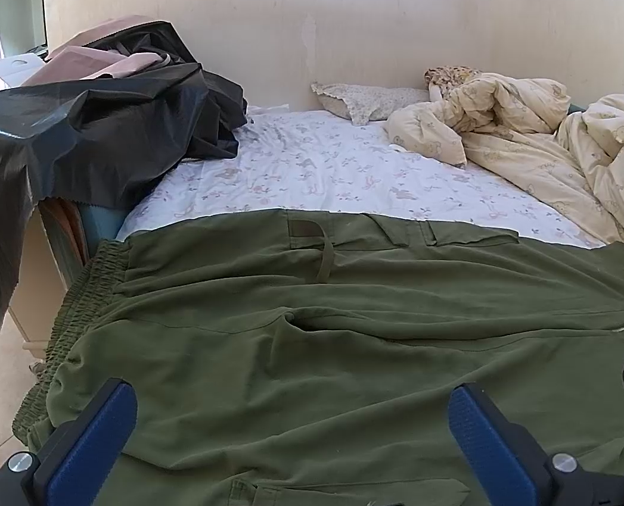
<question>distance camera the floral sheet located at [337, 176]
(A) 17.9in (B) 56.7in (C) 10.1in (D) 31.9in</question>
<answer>D</answer>
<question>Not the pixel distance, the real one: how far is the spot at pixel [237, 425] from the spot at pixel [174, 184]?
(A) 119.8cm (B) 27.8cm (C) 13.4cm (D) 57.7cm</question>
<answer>D</answer>
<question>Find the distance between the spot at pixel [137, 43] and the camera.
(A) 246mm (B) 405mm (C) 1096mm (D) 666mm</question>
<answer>C</answer>
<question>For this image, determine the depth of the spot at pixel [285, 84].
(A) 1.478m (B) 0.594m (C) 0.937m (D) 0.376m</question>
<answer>A</answer>
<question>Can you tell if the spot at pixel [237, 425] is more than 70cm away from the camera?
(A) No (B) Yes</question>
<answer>A</answer>
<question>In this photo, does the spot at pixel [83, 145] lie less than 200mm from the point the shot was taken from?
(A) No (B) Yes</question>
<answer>A</answer>
